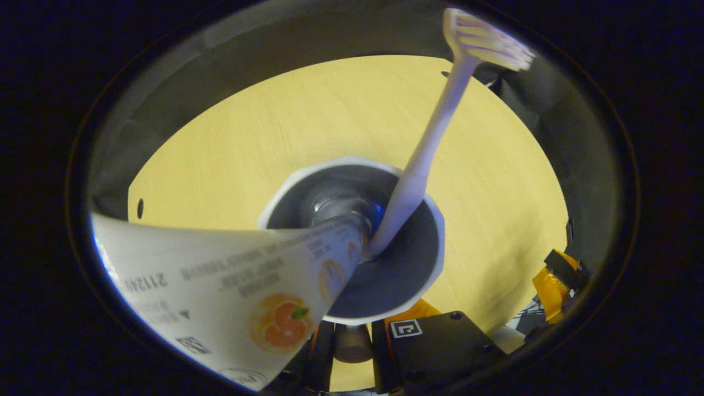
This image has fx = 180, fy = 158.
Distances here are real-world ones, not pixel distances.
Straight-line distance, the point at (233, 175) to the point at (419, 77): 19.2 inches.
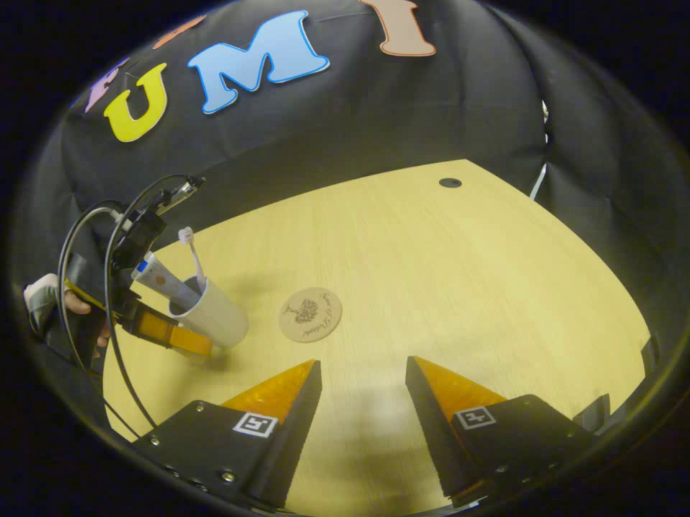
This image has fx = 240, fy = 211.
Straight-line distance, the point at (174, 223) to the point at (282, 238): 20.4 inches.
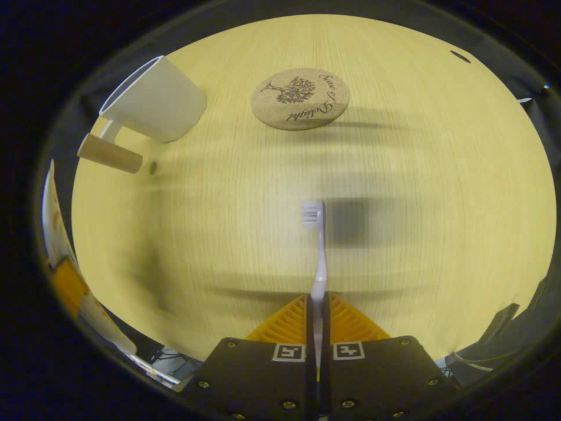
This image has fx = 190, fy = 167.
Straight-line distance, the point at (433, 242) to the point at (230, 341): 6.7 inches.
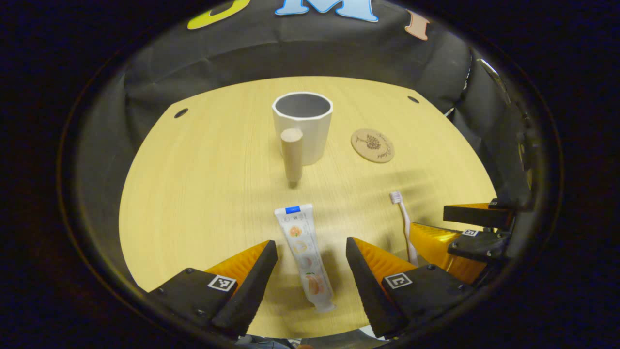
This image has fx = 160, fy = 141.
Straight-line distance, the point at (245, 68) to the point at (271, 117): 15.5 inches.
